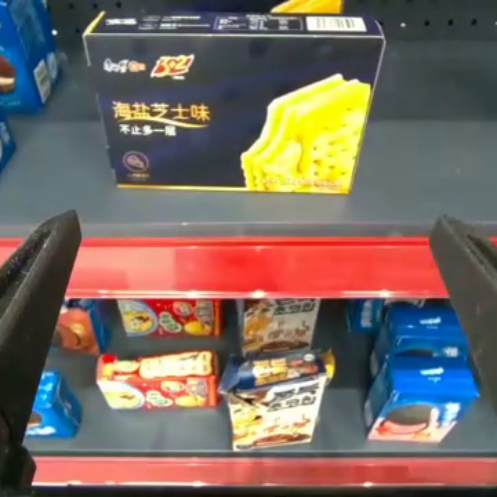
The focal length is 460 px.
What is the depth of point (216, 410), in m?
0.642
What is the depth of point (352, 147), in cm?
28.8
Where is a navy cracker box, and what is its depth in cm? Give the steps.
Position in the image: (235, 104)
Edge pixels: (96, 95), (370, 104)
Span in pixels = sqrt((370 - 96)^2 + (104 - 95)^2) = 274 px
True span: about 16.3 cm
Distance = focal length * true span / span in pixels = 460 * 16.3 / 274 = 27.4 cm
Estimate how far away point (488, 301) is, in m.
0.101
